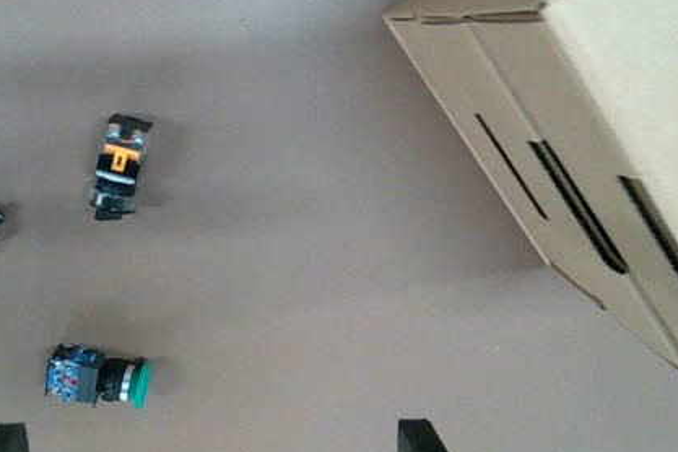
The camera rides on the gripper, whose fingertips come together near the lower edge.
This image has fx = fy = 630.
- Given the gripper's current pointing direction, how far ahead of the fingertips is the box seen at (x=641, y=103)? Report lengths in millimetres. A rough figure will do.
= 63
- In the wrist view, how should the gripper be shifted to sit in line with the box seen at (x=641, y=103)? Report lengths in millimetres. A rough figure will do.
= right by 146 / up by 88
